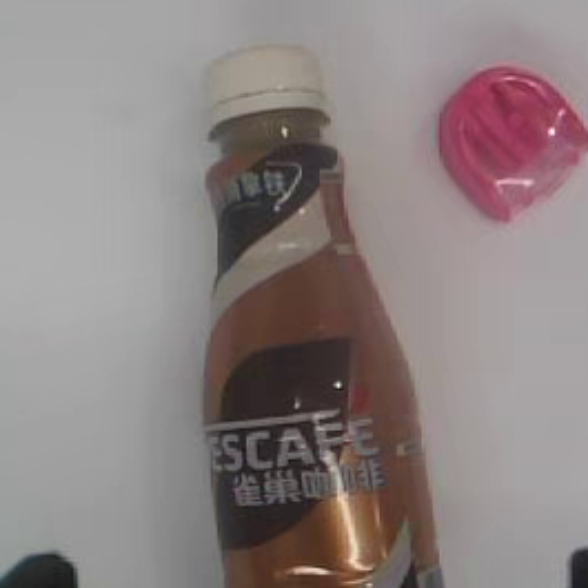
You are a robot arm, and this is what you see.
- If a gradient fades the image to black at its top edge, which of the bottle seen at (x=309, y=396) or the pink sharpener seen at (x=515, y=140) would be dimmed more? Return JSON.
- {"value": "the pink sharpener"}
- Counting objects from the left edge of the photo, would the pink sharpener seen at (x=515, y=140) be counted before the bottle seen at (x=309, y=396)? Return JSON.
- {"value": "no"}
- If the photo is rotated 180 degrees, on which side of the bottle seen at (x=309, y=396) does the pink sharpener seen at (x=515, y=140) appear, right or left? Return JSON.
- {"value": "left"}
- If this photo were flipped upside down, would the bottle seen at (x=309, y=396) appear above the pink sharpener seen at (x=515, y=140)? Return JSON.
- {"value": "yes"}
